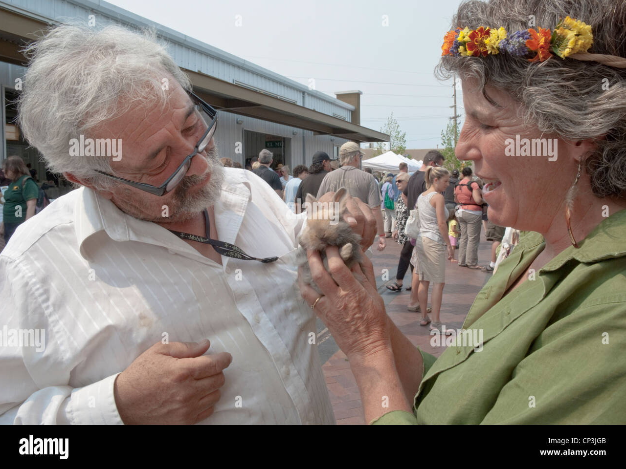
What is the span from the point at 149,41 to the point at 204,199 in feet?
2.21

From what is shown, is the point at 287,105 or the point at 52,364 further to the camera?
the point at 287,105

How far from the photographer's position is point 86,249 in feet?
5.14

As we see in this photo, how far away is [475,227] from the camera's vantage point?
10.3 meters

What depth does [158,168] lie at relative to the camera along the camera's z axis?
5.51 feet

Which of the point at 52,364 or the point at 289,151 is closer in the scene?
the point at 52,364

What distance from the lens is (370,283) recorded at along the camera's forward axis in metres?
1.78

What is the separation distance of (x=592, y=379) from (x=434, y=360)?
1.06 meters

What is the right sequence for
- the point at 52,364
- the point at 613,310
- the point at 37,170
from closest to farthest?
the point at 613,310 → the point at 52,364 → the point at 37,170

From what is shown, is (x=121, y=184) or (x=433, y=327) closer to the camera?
(x=121, y=184)

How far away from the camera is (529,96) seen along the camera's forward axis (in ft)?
4.36

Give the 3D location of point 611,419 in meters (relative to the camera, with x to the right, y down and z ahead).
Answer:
(0.69, 0.43, 1.04)

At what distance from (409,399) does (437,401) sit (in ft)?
1.71

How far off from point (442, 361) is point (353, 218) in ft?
2.09

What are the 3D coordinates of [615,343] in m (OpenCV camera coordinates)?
(0.71, 0.26, 1.06)

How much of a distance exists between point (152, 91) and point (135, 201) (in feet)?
1.35

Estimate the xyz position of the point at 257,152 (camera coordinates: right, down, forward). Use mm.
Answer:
(-2452, -3648, 20028)

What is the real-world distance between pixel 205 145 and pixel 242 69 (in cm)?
1613

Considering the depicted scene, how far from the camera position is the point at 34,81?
1630mm

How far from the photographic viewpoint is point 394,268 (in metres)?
10.5

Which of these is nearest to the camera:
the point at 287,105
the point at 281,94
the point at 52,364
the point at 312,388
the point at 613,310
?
the point at 613,310

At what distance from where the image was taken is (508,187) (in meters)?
1.50

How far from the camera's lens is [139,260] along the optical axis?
165 cm
